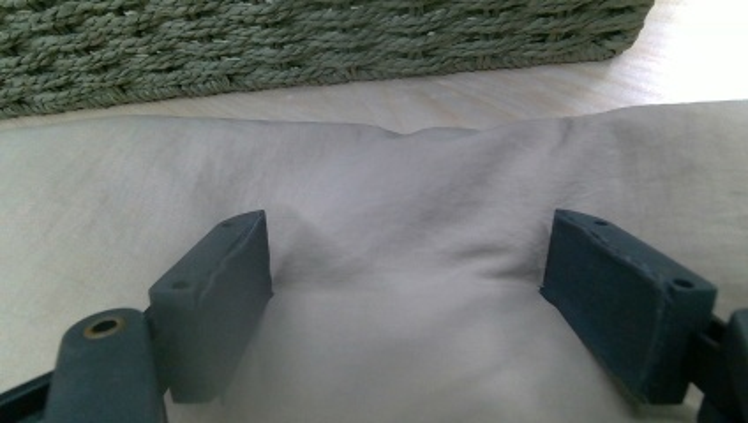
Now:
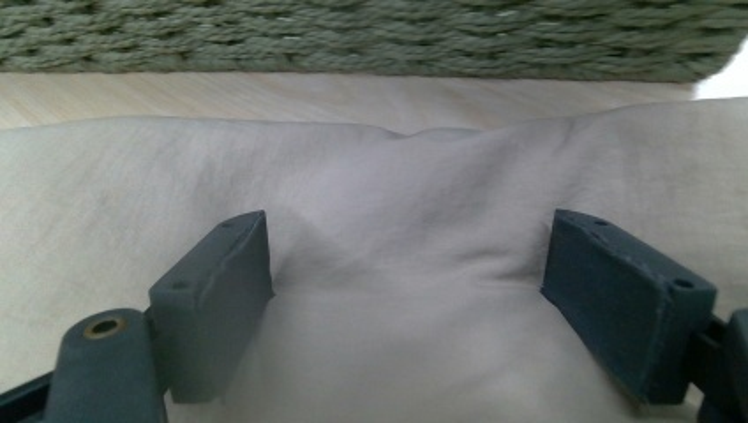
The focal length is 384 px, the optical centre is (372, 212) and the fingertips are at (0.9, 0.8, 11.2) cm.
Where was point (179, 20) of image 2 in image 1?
[171, 36]
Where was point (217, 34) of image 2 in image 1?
[212, 48]
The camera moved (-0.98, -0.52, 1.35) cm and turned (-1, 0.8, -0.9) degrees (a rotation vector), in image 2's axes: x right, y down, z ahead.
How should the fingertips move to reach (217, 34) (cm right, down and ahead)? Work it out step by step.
Match in image 1: (212, 48)
Lens distortion: small
With the camera's turn undone = (212, 48) rotated by (1, -0.8, 0.9) degrees = (207, 36)
Disparity in x = 207 − 217 = -10 px
Pixels from centre = 207 − 372 = -165 px
Depth = (focal length × move right − pixels from centre × move ahead) ÷ disparity = (384 × (-0.98) − (-165) × 1.35) ÷ (-10) = (-376.32 − (-222.75)) ÷ (-10) = -153.57 ÷ (-10) = 15.4 cm
Right of the camera = (x − centre x) × depth ÷ focal length = (217 − 372) × 15.4 ÷ 384 = -6.2 cm
Down from the camera = (y − centre y) × depth ÷ focal length = (34 − 212) × 15.4 ÷ 384 = -7.1 cm
Offset = (right, down, depth) − fingertips = (-6.2, -7.1, 15.4) − (0.9, 0.8, 11.2) = (-7.1, -7.9, 4.2) cm
Between the fingers? no
